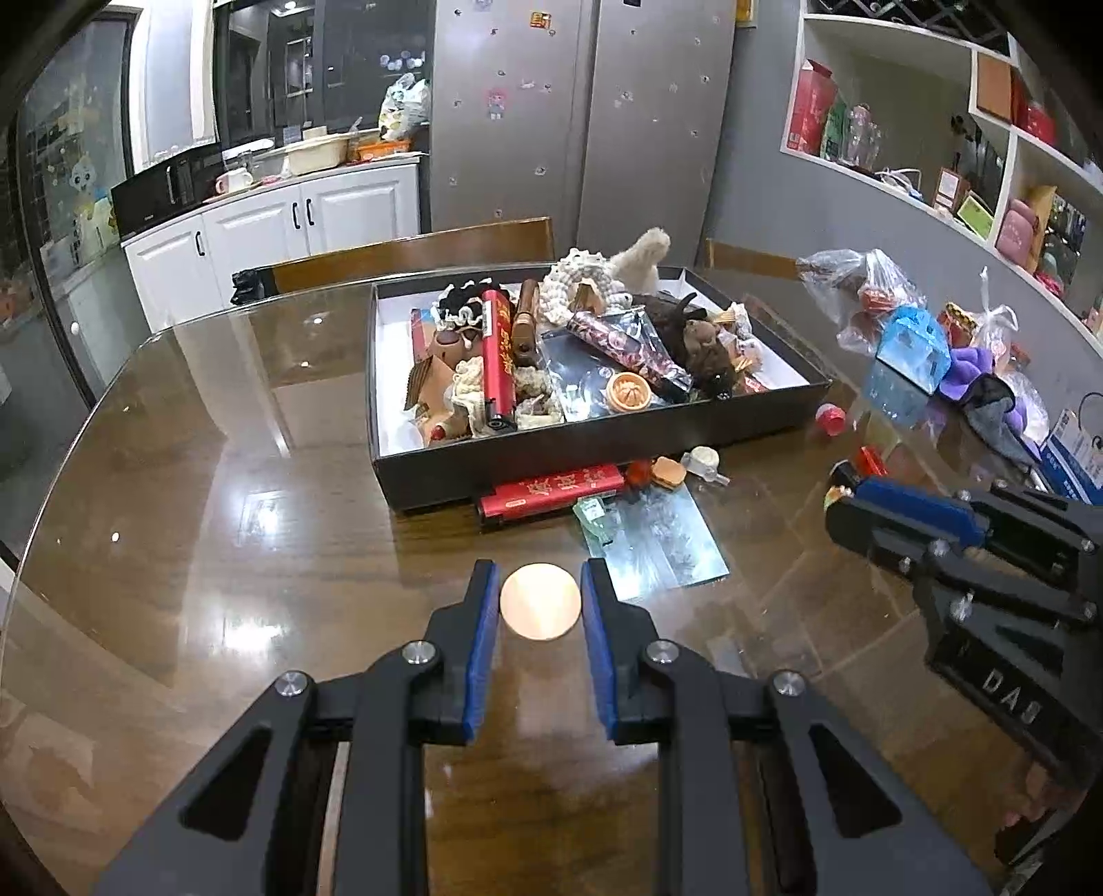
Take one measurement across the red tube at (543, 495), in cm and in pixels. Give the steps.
True size ≈ 7.8 cm
Endpoints: (479, 508), (625, 479)
Size in pixels = √((625 - 479)² + (508 - 479)²) = 149 px
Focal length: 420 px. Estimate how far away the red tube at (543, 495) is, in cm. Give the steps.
Depth = focal length · true size / size in pixels = 420 · 7.8 / 149 = 22.0 cm
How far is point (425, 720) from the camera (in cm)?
6.6
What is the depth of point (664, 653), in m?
0.078
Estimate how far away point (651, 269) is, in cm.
30.8
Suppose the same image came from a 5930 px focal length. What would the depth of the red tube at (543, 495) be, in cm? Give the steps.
Depth = focal length · true size / size in pixels = 5930 · 7.8 / 149 = 310.4 cm
